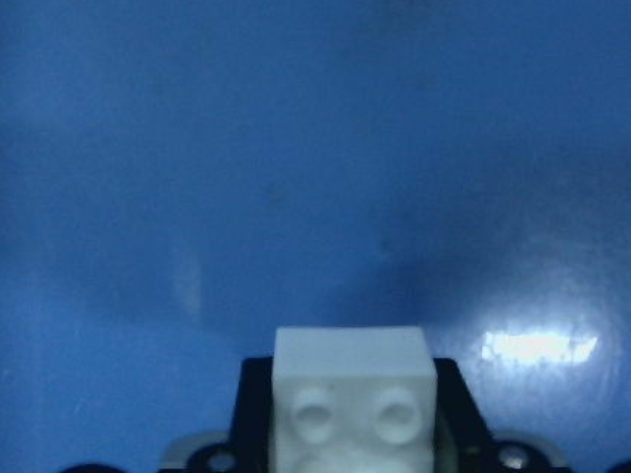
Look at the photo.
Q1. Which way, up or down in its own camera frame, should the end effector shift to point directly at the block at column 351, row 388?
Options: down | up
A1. up

